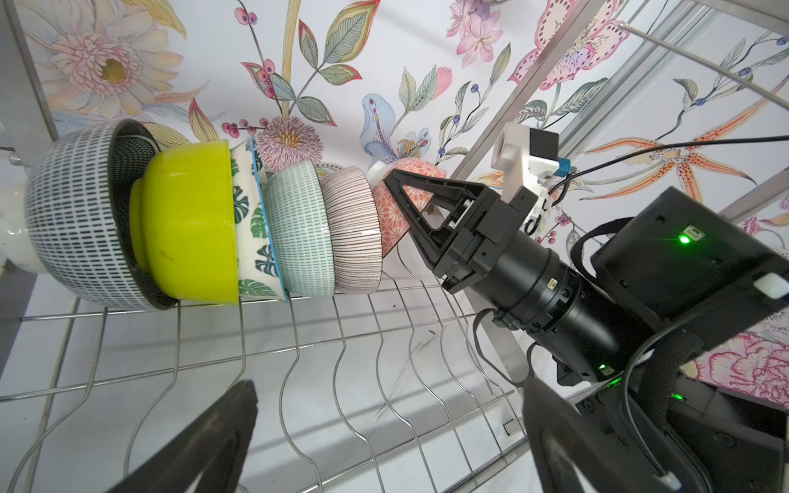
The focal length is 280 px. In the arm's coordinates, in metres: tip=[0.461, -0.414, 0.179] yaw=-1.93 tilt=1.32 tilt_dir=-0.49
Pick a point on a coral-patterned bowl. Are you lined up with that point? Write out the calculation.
Coral-patterned bowl: pixel (397, 214)
Spot straight below the gripper: (280, 484)
Gap right in the picture ~ 0.025 m
Gap up in the picture ~ 0.149 m
Picture right, in the arm's axes = (cos(yaw), sin(yaw)) = (cos(-1.93), sin(-1.93)) = (-0.352, -0.936)
Picture up, in the arm's axes = (-sin(yaw), cos(yaw)) = (0.936, -0.352)
Move = gap right * picture right + gap up * picture up = 0.025 * (-0.352, -0.936) + 0.149 * (0.936, -0.352) = (0.131, -0.076) m
New position = tip + move = (0.461, -0.414) + (0.131, -0.076) = (0.592, -0.490) m
Length of the move = sqrt(0.131**2 + (-0.076)**2) = 0.151 m
Lined up (within 0.02 m)? 0.151 >= 0.02, so no
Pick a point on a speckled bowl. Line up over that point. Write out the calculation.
Speckled bowl: pixel (72, 222)
Spot straight below the gripper: (280, 484)
Gap right in the picture ~ -0.139 m
Gap up in the picture ~ 0.066 m
Picture right, in the arm's axes = (cos(yaw), sin(yaw)) = (cos(-1.93), sin(-1.93)) = (-0.352, -0.936)
Picture up, in the arm's axes = (-sin(yaw), cos(yaw)) = (0.936, -0.352)
Move = gap right * picture right + gap up * picture up = -0.139 * (-0.352, -0.936) + 0.066 * (0.936, -0.352) = (0.111, 0.107) m
New position = tip + move = (0.461, -0.414) + (0.111, 0.107) = (0.572, -0.307) m
Length of the move = sqrt(0.111**2 + 0.107**2) = 0.154 m
Lined up before the move (within 0.02 m)? 0.154 >= 0.02, so no
